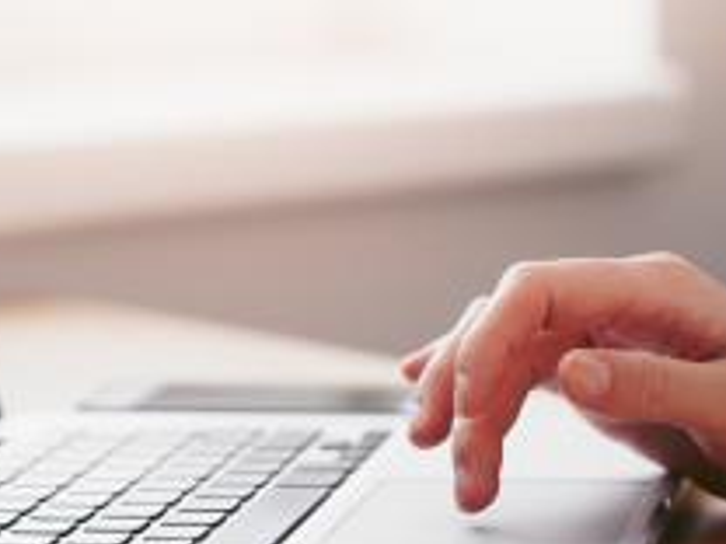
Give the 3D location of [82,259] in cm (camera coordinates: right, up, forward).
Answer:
(-17, 1, 150)

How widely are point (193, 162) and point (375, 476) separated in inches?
25.0

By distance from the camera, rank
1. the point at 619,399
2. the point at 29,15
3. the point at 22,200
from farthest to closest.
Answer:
the point at 29,15 > the point at 22,200 > the point at 619,399

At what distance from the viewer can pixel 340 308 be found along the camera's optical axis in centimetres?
159

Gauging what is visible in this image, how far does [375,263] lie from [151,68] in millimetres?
319

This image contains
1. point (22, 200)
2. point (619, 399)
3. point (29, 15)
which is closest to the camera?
point (619, 399)

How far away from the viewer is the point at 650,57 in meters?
1.67

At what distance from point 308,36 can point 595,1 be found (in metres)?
0.27

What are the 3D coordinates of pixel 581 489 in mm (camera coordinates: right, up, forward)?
(73, -73, 842)

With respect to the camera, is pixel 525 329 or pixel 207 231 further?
pixel 207 231

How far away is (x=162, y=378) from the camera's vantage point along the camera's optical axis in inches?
45.1

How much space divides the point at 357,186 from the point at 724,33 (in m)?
0.31

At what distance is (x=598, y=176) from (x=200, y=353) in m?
0.48

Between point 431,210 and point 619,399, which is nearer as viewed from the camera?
point 619,399

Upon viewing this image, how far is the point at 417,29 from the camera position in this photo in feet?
6.11

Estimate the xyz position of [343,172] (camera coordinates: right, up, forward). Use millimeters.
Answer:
(-11, 60, 1528)

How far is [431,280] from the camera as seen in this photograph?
162 centimetres

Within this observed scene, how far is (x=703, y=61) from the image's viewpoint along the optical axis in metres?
1.68

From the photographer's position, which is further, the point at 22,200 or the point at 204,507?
the point at 22,200

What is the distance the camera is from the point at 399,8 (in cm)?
188

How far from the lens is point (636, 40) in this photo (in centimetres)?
168

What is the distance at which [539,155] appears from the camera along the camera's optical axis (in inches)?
62.8
